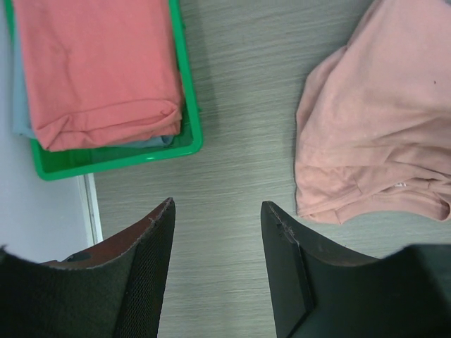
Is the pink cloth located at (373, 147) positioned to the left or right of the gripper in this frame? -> Hmm, right.
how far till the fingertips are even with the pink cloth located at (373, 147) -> 16.5 centimetres ahead.
